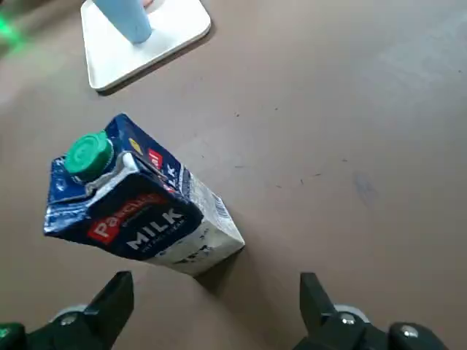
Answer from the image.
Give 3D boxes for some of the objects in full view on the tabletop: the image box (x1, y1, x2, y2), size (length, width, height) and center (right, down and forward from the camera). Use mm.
1. blue milk carton: [44, 114, 244, 276]; [75, 68, 199]; [-56, 37, 254] mm

